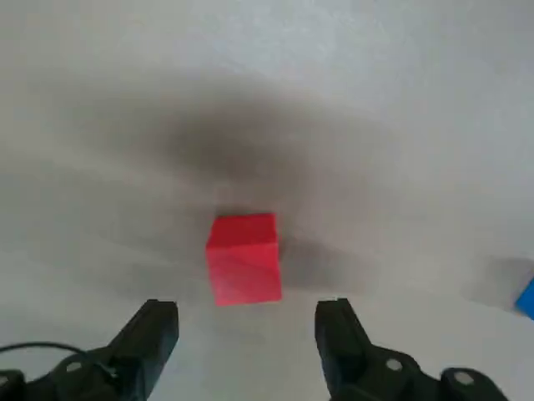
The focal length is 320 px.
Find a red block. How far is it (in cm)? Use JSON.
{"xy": [242, 248], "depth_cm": 15.1}
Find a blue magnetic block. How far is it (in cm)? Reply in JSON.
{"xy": [521, 301], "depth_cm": 21.1}
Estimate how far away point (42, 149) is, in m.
0.16
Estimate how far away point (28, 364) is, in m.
0.22
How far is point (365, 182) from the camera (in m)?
0.18
